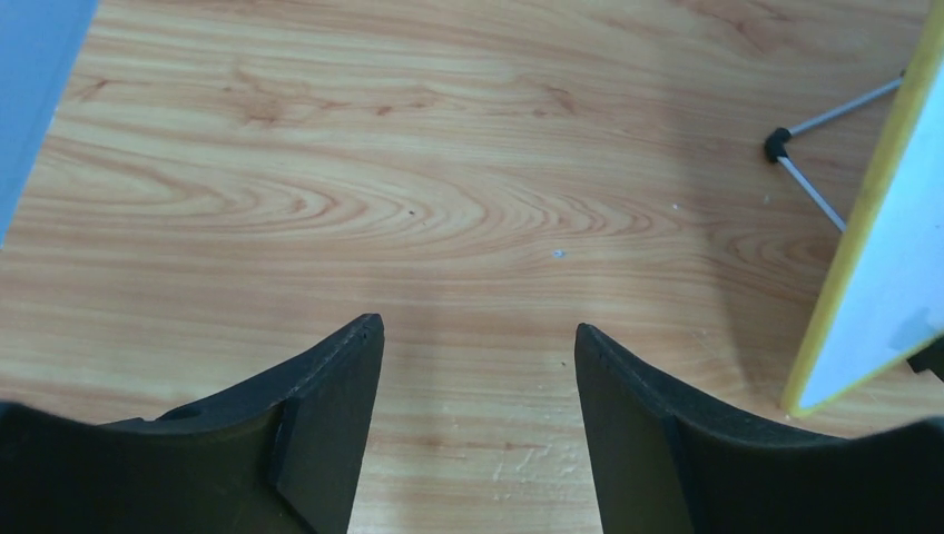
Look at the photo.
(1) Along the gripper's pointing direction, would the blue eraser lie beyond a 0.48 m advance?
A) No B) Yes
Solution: A) No
